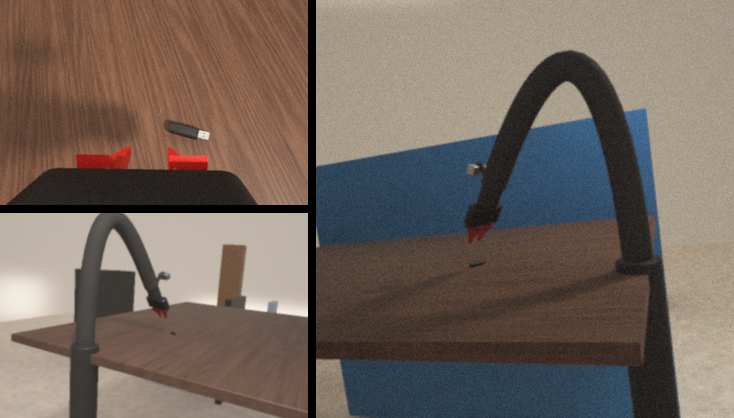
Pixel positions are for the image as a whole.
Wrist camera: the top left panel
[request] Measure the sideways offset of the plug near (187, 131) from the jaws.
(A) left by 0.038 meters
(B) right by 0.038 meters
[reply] (B) right by 0.038 meters
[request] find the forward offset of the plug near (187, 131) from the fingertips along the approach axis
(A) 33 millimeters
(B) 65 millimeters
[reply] (B) 65 millimeters
